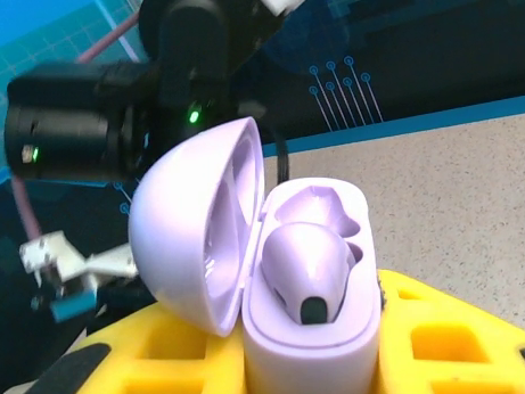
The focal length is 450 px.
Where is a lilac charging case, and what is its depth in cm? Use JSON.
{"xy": [202, 216], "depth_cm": 5.8}
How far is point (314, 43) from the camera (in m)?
0.803
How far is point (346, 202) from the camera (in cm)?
8.8
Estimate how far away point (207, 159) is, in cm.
6.8
